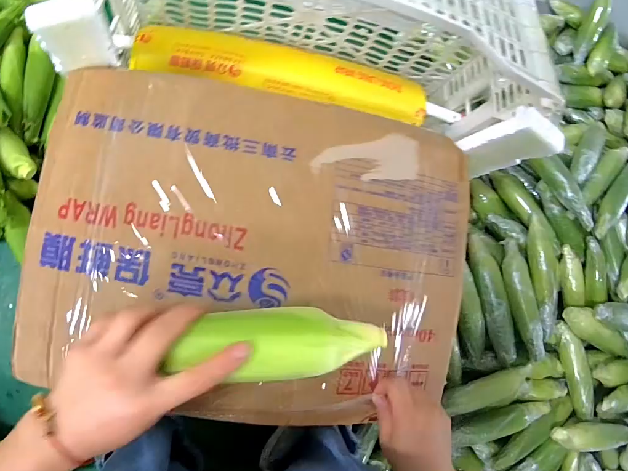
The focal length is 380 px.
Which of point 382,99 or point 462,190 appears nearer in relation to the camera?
point 462,190

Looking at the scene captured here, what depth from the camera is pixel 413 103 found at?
20.31 inches

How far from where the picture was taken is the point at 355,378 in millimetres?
386

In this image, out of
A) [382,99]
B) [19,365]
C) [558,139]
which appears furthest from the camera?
[382,99]

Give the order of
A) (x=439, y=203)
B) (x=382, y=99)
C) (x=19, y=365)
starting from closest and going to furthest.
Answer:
1. (x=19, y=365)
2. (x=439, y=203)
3. (x=382, y=99)

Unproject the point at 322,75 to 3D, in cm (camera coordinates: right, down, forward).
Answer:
(1.7, -21.3, 47.8)

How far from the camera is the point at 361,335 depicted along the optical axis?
11.31 inches

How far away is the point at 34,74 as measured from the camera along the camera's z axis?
486 millimetres

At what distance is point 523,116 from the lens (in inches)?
14.18

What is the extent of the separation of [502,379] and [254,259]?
546mm

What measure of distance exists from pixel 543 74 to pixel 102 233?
1.604 feet

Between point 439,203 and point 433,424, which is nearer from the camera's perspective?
point 433,424

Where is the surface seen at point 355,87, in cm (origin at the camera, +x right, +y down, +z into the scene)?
(6.2, -19.9, 49.1)

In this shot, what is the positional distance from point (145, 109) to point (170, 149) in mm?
52

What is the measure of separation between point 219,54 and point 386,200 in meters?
0.279

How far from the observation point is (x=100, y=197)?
1.049 ft

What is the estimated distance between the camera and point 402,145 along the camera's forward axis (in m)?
0.435

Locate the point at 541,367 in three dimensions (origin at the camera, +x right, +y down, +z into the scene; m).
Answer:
(0.476, 0.263, 0.641)

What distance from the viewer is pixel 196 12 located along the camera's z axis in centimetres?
44.6

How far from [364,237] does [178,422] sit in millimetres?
284

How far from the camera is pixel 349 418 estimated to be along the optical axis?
386 mm

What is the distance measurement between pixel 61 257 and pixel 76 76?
0.653ft
